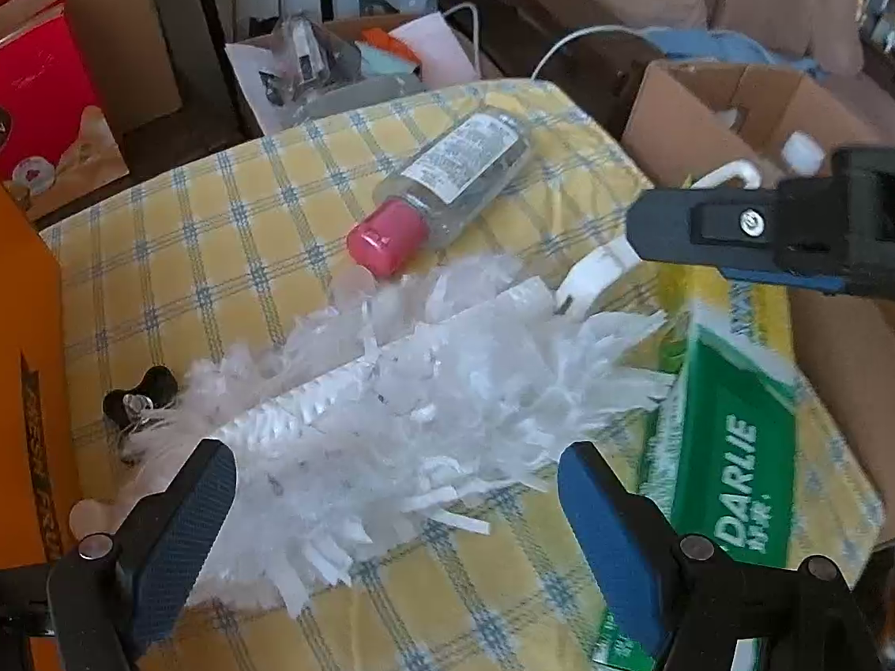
To pick up the bottle at <436, 196>, how wide is it across?
(A) 6.3 cm
(B) 4.1 cm
(C) 9.6 cm
Answer: (B)
Estimate depth: the box at <24, 103>.
(A) 75.0 cm
(B) 19.1 cm
(C) 37.8 cm
Answer: (C)
